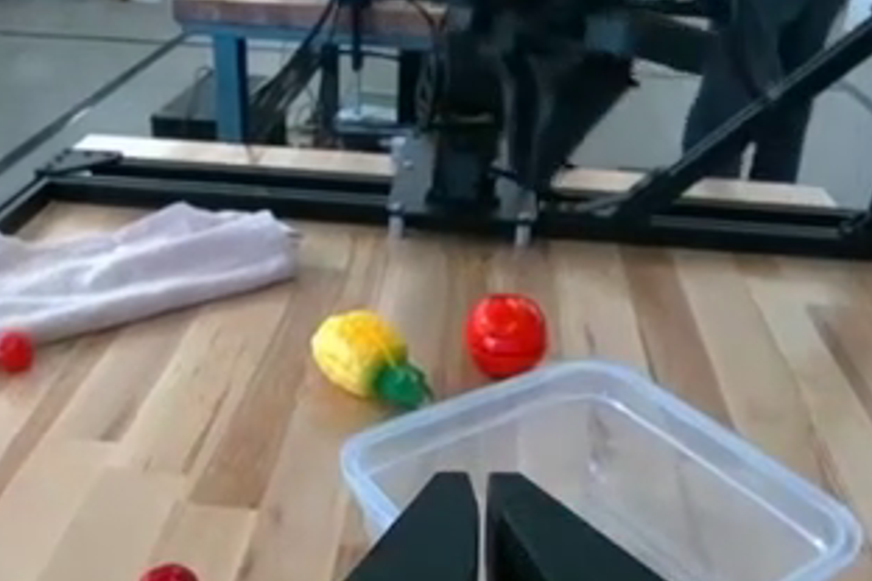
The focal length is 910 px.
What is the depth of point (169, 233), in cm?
69.7
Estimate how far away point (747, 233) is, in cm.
76.4
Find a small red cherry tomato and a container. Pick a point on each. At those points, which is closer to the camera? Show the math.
Small red cherry tomato: at (507, 328), depth ≈ 56.9 cm
Container: at (736, 532), depth ≈ 42.2 cm
Depths: 42.2 < 56.9
Closer to the camera: container
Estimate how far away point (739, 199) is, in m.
0.823
